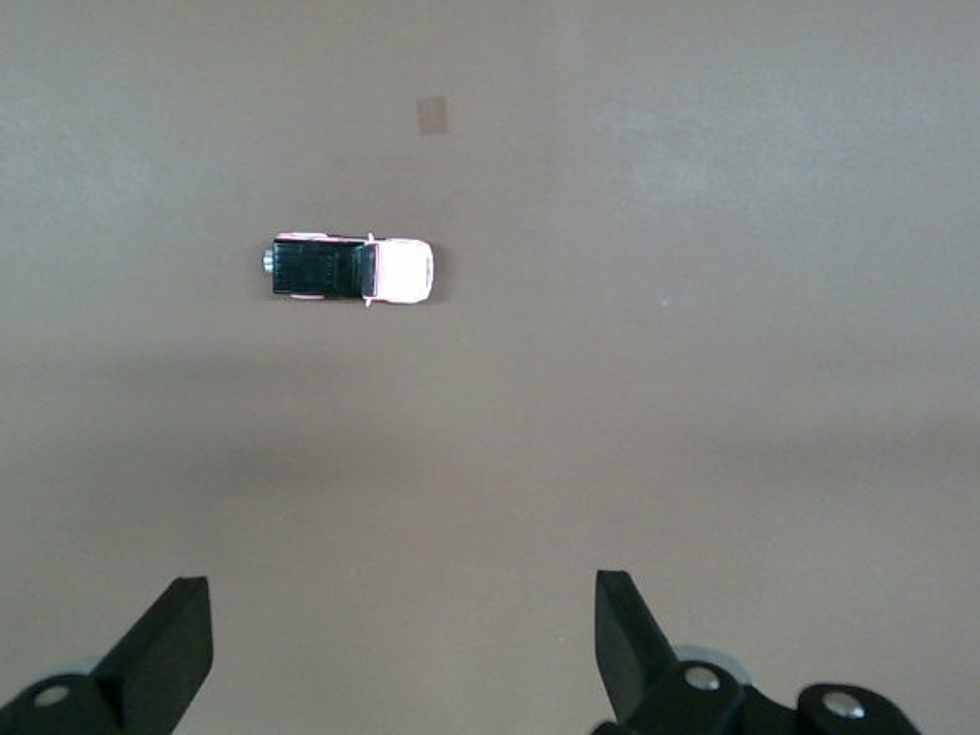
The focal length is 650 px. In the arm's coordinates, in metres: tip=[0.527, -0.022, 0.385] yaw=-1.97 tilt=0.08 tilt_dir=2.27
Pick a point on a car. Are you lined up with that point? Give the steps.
Car: at (370, 269)
Where the gripper would land: (453, 337)
Gap right in the image: about -0.065 m
Gap up in the image: about 0.061 m
Image right, in the arm's axes = (cos(yaw), sin(yaw)) = (cos(-1.97), sin(-1.97)) = (-0.389, -0.921)
Image up, in the arm's axes = (-sin(yaw), cos(yaw)) = (0.921, -0.389)
Move = gap right * image right + gap up * image up = -0.065 * (-0.389, -0.921) + 0.061 * (0.921, -0.389) = (0.081, 0.036) m
New position = tip + move = (0.527, -0.022) + (0.081, 0.036) = (0.608, 0.014) m
Distance to move = sqrt(0.081^2 + 0.036^2) = 0.089 m
Lined up (within 0.02 m)? 0.089 >= 0.02, so no
